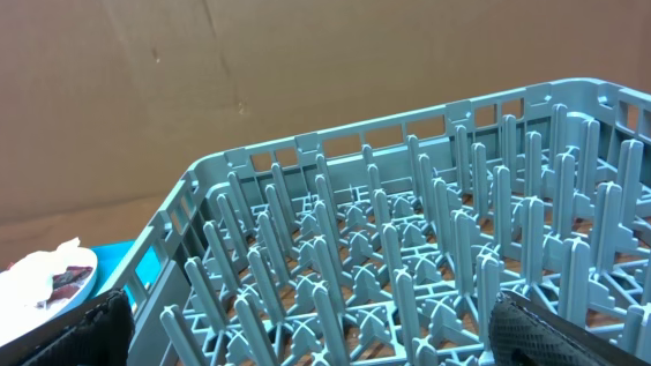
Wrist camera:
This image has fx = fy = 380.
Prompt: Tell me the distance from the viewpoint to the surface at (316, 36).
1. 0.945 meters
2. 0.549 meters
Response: 2

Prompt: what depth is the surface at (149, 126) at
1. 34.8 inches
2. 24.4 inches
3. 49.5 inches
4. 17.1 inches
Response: 2

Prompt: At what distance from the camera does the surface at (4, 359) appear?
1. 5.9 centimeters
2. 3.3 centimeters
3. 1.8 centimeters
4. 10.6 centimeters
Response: 1

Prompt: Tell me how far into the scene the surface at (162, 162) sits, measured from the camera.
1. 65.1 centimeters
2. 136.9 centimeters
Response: 1

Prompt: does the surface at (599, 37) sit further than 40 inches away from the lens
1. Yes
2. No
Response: 2

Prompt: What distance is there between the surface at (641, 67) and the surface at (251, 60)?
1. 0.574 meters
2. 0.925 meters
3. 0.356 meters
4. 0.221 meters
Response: 1

